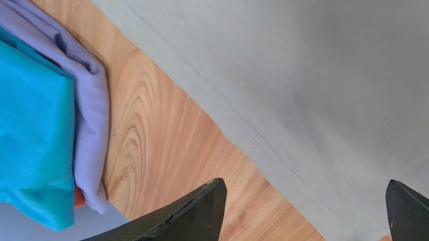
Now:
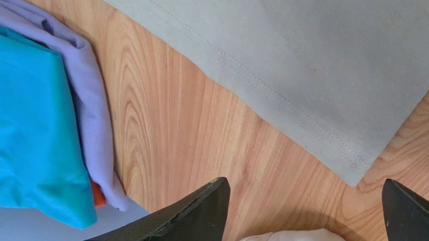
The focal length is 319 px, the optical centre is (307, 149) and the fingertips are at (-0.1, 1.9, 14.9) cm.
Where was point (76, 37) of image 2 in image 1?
[91, 61]
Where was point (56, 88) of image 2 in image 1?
[60, 107]
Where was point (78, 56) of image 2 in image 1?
[90, 80]
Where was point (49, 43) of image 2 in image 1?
[63, 65]
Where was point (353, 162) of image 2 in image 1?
out of view
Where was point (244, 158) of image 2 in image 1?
[243, 206]
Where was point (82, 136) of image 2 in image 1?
[76, 149]
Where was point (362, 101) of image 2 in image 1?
[368, 198]
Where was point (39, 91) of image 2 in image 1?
[43, 107]
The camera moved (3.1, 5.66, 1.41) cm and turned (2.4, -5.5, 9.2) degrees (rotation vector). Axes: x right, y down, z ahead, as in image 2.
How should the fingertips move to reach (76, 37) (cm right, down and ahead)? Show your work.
Same point in image 1: (91, 61)
Lens distortion: small
Corrected for the turn = (91, 61) rotated by (-2.4, 5.5, -9.2) degrees = (125, 111)
Disparity in y = 111 - 37 = 74 px
Pixels from centre = 111 - 149 = -38 px
Depth = (focal length * move down - pixels from centre * move ahead) / disparity = (319 * 5.66 - (-38) * 1.41) / 74 = (1805.54 - (-53.58)) / 74 = 1859.12 / 74 = 25.1 cm
Right of the camera: about -18.4 cm
Down from the camera: about -8.9 cm
Offset = (right, down, depth) - fingertips = (-18.4, -8.9, 25.1) - (-0.1, 1.9, 14.9) = (-18.3, -10.8, 10.2) cm
Between the fingers? no
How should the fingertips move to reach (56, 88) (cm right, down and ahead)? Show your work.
Same point in image 1: (60, 107)
Lens distortion: small
Corrected for the turn = (60, 107) rotated by (-2.4, 5.5, -9.2) degrees = (104, 158)
Disparity in y = 158 - 88 = 70 px
Pixels from centre = 158 - 149 = 9 px
Depth = (focal length * move down - pixels from centre * move ahead) / disparity = (319 * 5.66 - 9 * 1.41) / 70 = (1805.54 - 12.69) / 70 = 1792.85 / 70 = 25.6 cm
Right of the camera: about -20.5 cm
Down from the camera: about -4.9 cm
Offset = (right, down, depth) - fingertips = (-20.5, -4.9, 25.6) - (-0.1, 1.9, 14.9) = (-20.4, -6.8, 10.7) cm
Between the fingers? no
